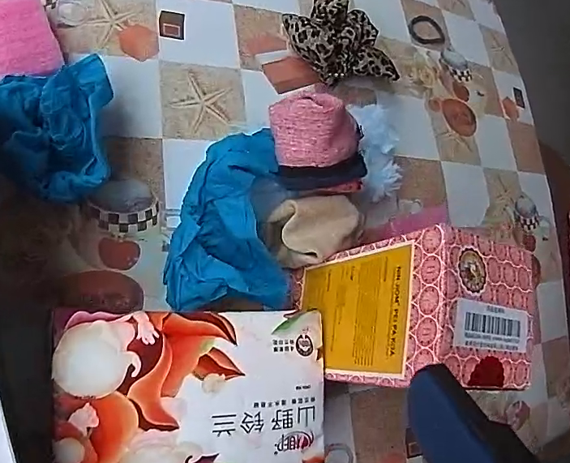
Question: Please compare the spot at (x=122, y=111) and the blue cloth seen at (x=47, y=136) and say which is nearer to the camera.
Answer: The blue cloth seen at (x=47, y=136), by the look of it.

